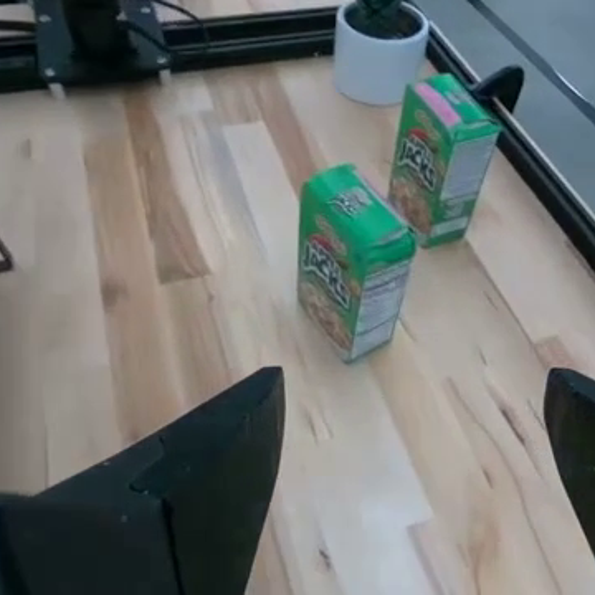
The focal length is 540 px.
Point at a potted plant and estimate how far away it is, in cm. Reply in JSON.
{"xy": [382, 27], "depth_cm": 56.4}
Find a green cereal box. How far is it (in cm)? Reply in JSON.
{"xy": [356, 238], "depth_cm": 31.1}
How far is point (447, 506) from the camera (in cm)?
34.6
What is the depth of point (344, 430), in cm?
37.0
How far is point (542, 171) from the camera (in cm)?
54.2
